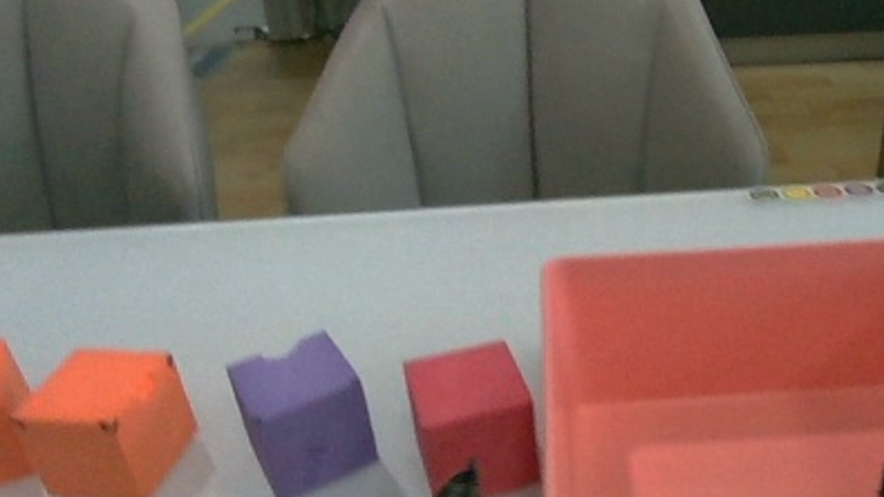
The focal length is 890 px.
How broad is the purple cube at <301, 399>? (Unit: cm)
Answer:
6.3 centimetres
